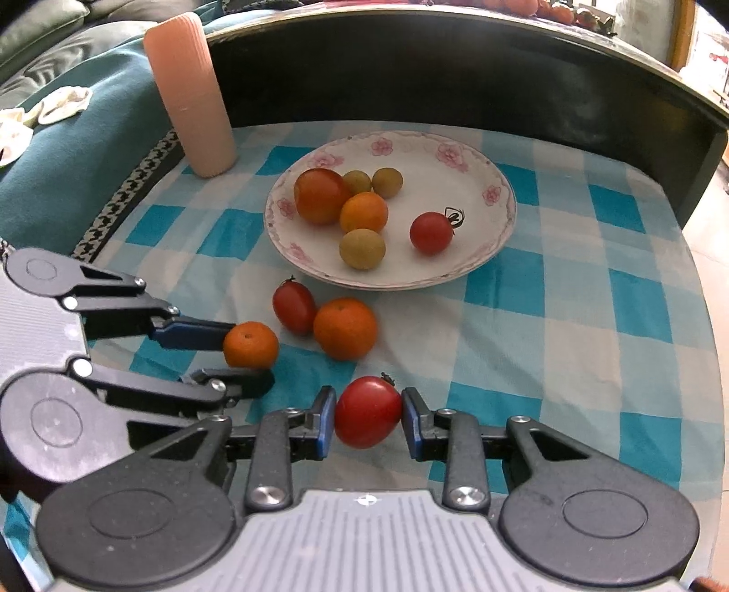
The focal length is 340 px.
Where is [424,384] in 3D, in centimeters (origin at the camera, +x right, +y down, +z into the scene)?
(3.3, 3.8, 18.8)

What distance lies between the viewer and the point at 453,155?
26.5 centimetres

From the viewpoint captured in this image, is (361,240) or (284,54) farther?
(284,54)

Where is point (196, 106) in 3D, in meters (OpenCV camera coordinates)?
(-0.165, -0.204, 0.253)

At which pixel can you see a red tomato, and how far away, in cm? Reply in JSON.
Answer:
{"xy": [368, 411], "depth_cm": 13.1}

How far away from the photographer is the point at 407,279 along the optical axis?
0.215 m

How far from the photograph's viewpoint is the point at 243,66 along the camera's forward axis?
0.997 ft

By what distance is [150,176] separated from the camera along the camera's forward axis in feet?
1.072

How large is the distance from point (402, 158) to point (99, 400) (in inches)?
11.38

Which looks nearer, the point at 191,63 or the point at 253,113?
the point at 191,63

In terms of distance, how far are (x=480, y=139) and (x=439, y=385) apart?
267 mm

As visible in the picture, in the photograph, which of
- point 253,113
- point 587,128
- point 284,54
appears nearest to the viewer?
point 587,128

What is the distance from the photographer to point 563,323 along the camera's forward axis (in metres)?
0.196

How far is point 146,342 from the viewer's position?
221 mm

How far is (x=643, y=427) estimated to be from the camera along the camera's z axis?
149 millimetres

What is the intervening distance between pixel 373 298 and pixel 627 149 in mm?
329

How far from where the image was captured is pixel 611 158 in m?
0.272

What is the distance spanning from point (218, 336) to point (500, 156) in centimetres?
30.1
